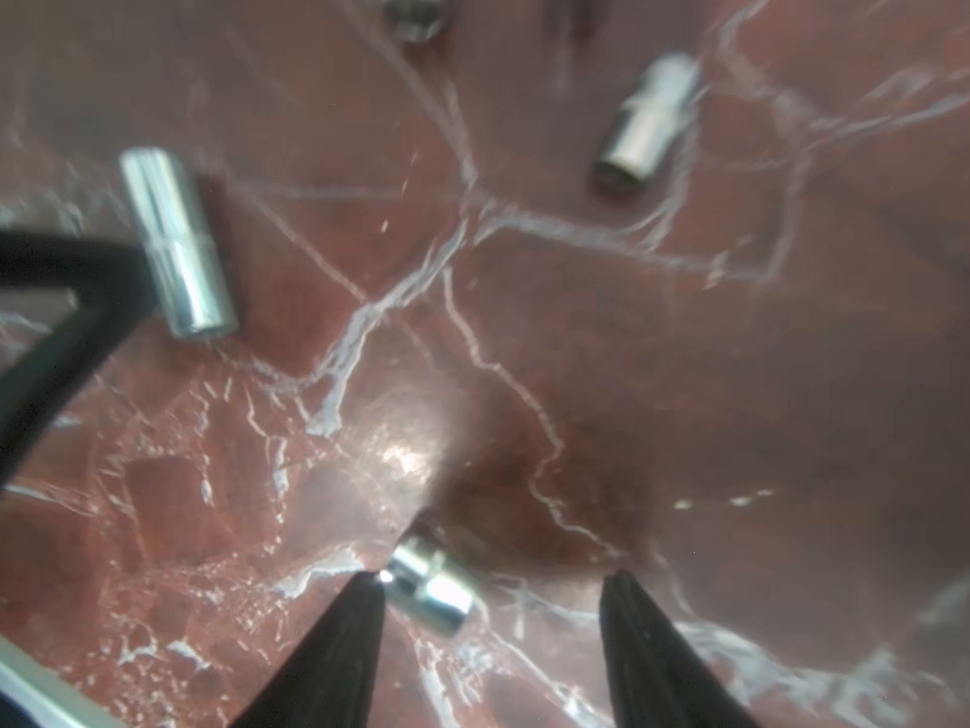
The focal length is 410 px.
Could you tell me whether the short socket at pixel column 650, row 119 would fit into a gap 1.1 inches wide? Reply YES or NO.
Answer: YES
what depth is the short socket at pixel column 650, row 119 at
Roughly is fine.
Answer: 4 inches
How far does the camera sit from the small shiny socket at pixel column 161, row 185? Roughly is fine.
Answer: 4 inches
